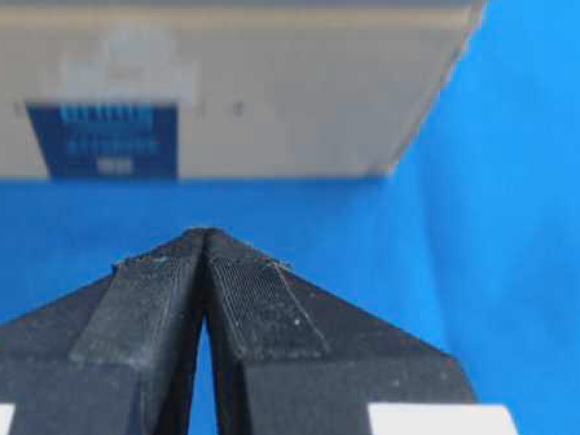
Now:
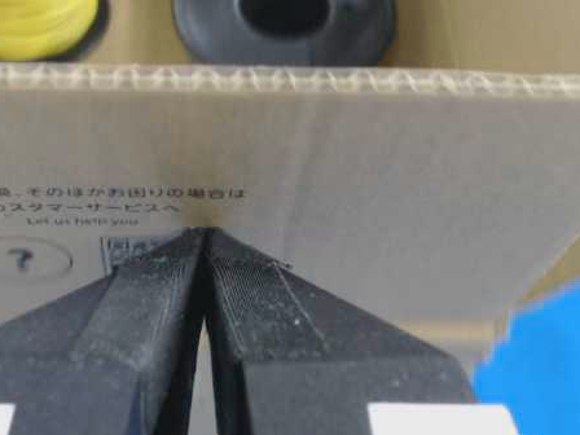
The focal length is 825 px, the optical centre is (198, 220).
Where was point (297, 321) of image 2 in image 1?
on the gripper
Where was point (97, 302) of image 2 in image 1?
on the gripper
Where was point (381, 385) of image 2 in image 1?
on the gripper
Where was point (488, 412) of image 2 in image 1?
on the gripper
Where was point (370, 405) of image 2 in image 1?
on the gripper
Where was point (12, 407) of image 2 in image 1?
on the gripper
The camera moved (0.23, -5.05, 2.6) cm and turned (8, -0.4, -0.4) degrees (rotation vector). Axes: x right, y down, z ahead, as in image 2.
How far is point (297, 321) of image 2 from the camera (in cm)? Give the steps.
Same point in image 1: it moves with the camera, so can't triangulate
Depth by eye ~ 9.3 cm
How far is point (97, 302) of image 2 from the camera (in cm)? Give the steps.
Same point in image 1: it moves with the camera, so can't triangulate
Depth by eye ~ 10.2 cm
